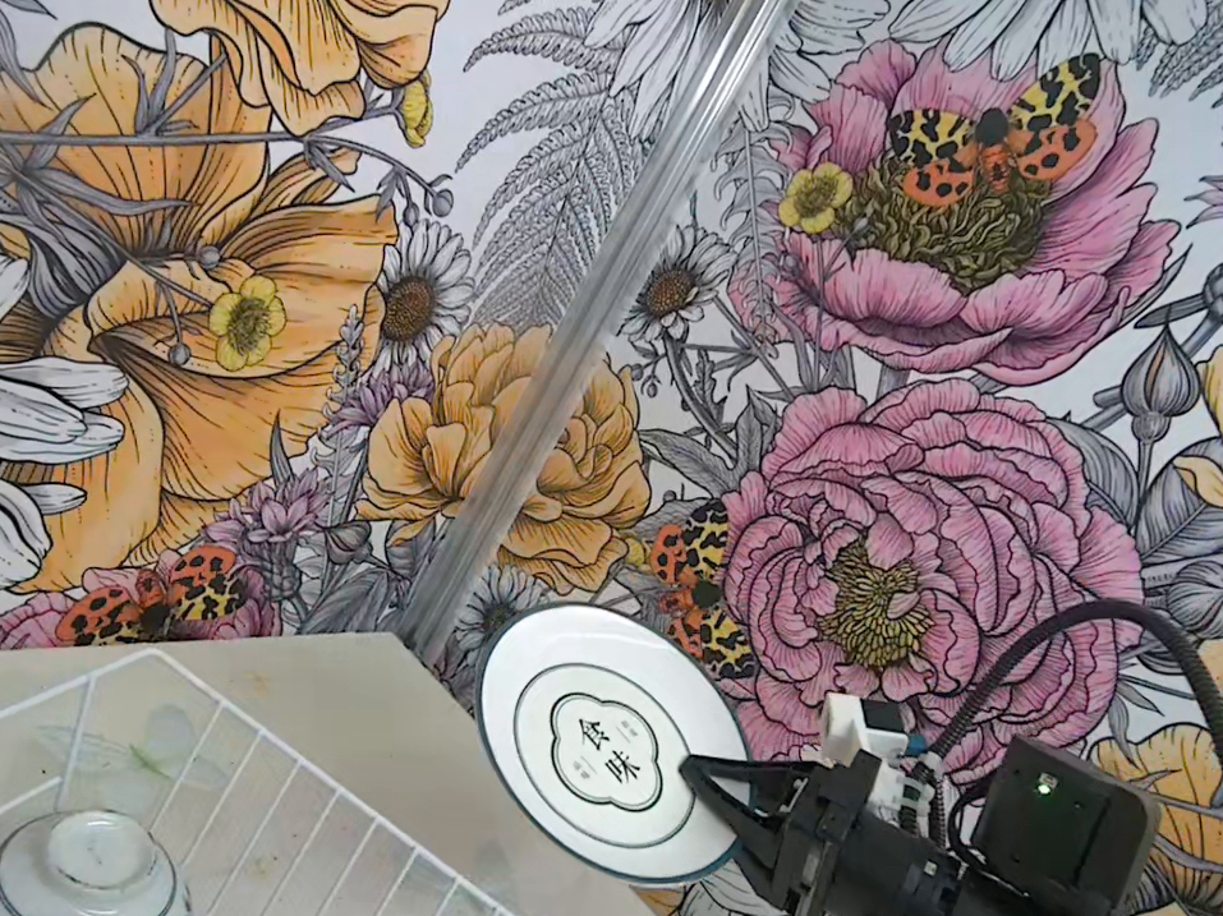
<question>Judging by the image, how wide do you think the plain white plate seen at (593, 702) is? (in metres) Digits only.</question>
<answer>0.177</answer>
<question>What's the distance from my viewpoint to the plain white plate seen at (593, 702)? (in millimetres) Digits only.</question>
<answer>532</answer>
